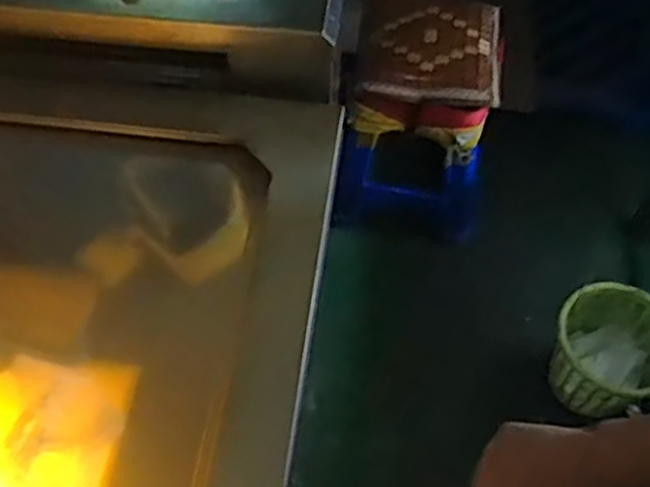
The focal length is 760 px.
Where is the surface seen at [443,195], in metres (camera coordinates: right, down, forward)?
(0.297, -0.121, 1.919)

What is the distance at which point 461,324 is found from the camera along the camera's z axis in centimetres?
192.1

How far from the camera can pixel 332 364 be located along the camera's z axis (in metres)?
1.883

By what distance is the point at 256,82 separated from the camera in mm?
962

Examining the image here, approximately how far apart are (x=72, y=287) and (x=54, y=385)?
0.562ft

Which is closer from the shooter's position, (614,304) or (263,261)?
(263,261)

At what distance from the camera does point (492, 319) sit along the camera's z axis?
194.2 centimetres

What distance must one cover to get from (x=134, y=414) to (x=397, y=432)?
1.119m

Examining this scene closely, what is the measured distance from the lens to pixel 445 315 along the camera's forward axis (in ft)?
6.277

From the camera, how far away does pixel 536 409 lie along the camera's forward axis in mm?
1916

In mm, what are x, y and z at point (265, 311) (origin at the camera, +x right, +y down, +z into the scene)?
(-70, 80, 889)

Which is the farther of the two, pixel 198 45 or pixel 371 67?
pixel 371 67

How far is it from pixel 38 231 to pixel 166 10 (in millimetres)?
372

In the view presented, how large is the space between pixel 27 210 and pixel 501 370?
1278 mm

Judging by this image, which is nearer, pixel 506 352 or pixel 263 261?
pixel 263 261

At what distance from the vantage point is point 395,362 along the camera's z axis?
75.32 inches

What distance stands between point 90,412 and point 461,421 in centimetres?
121.8

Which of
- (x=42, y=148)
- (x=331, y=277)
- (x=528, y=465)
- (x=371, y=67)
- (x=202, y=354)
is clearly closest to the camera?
(x=528, y=465)

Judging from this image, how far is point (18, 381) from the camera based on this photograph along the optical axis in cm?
89.0

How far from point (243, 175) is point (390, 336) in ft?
3.554

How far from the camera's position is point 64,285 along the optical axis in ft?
3.246

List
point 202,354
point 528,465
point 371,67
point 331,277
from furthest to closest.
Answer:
point 331,277
point 371,67
point 202,354
point 528,465

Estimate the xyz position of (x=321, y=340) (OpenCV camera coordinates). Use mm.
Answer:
(-10, 240, 1887)
